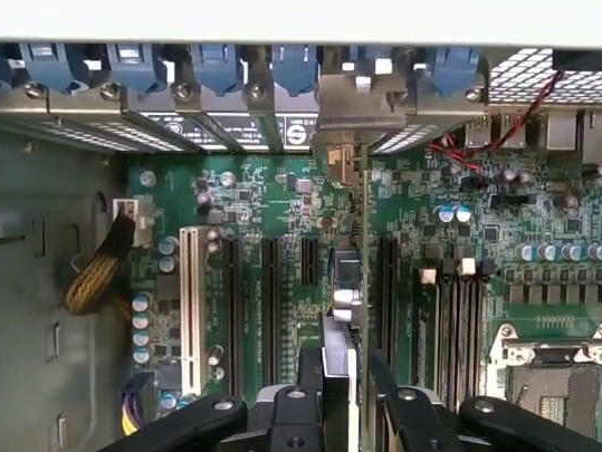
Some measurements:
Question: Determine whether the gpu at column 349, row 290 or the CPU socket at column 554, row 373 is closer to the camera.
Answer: the gpu

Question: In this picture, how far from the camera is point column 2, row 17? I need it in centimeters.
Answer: 7.8cm

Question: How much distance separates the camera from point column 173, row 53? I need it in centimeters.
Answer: 11.6cm

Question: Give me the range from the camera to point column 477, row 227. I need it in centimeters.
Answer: 23.4cm

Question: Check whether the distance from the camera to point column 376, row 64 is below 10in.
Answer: yes

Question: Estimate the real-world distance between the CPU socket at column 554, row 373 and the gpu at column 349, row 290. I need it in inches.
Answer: 6.4in

